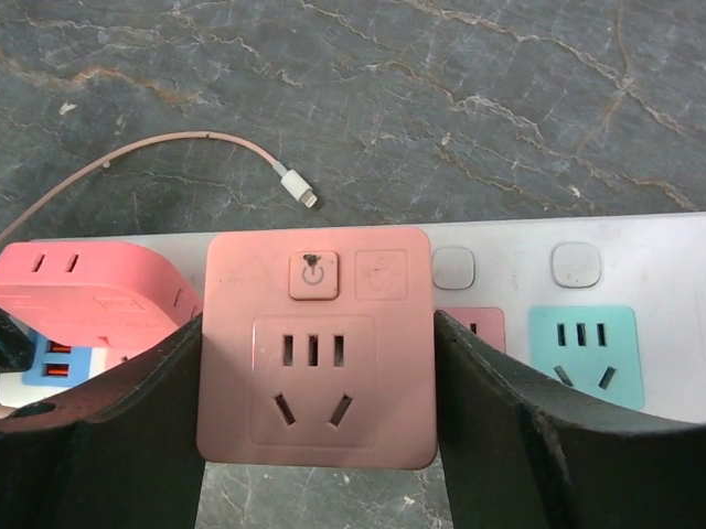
What is the distance between the camera and the square pink plug @ 316,364, in mm? Number only.
115

Depth estimate for the surface at 257,192, please. Measure in mm. Number only.
231

What depth would a depth sensor at the camera report for the white power strip @ 685,259, in mm? Number only.
166

Looking at this photo, what's the depth of the surface at 330,449, in mm? Number only.
110

Find the distance between the surface at 564,177 and the camera. Measure in mm. Number only.
207

